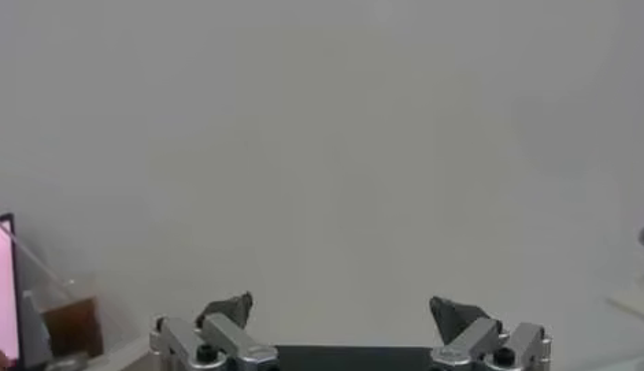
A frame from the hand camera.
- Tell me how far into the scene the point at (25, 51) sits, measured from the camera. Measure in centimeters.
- 73.1 cm.
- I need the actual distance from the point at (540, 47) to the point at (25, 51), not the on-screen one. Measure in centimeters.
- 79.1 cm.
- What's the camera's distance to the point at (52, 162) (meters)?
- 0.729 m.
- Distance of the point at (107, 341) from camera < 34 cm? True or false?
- False.
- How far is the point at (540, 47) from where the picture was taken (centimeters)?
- 62.1 cm.
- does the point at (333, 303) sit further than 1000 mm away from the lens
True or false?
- False.
